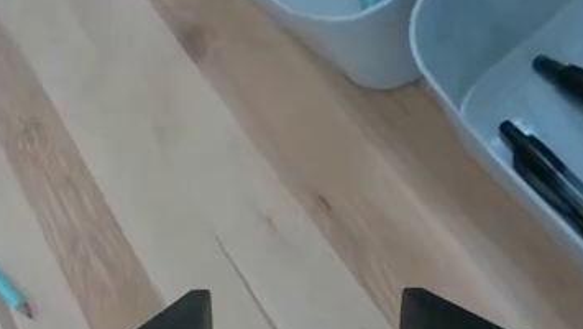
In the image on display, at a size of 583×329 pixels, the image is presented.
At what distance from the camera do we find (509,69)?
23.7cm

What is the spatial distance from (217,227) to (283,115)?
6.5 centimetres

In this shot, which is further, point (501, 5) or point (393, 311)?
point (393, 311)

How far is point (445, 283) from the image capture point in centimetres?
22.5

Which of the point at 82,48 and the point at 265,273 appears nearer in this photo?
the point at 265,273

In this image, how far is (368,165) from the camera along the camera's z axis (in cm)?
25.0

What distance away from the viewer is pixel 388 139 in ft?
0.823

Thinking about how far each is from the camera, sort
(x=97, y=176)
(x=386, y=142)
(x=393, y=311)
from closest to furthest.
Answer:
(x=393, y=311)
(x=386, y=142)
(x=97, y=176)

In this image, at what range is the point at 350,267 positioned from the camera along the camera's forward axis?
0.787 ft

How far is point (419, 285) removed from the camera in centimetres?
22.8

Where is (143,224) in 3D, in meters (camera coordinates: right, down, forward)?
(-0.080, 0.032, 0.282)

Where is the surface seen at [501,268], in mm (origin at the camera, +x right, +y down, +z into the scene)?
(85, 43, 220)

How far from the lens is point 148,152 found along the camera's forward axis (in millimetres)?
294

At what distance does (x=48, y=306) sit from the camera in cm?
28.9

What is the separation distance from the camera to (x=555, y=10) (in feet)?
0.771

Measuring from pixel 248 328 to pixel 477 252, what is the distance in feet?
0.354

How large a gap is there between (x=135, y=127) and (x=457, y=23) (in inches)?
7.22

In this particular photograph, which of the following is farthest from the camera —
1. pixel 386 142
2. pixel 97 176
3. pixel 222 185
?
pixel 97 176

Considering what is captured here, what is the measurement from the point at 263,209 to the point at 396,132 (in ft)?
0.238

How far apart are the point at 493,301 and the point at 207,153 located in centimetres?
15.4

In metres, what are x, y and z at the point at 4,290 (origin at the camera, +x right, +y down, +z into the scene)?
(-0.170, 0.074, 0.298)

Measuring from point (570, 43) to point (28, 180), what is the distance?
0.296 meters

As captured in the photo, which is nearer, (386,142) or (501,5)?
(501,5)
